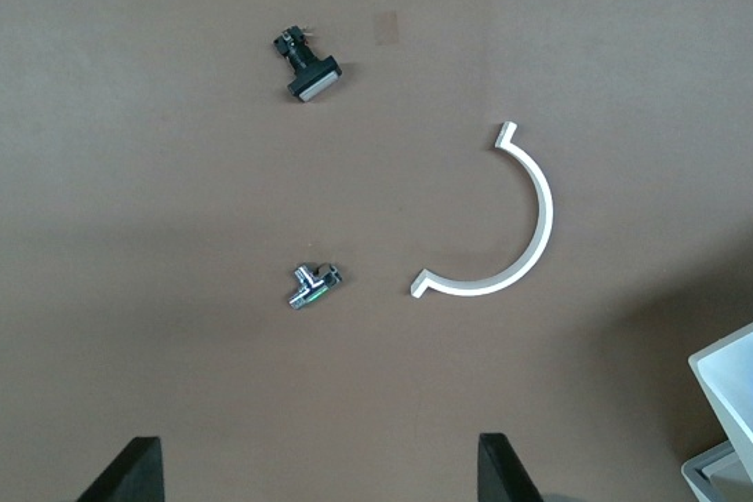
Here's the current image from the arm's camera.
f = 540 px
Input: How far forward must the end effector still travel before its fingertips come level with the white curved clip?
Output: 371 mm
Input: How far left/right must the TCP travel to sit in line with the white curved clip?
Output: 80 mm to the right
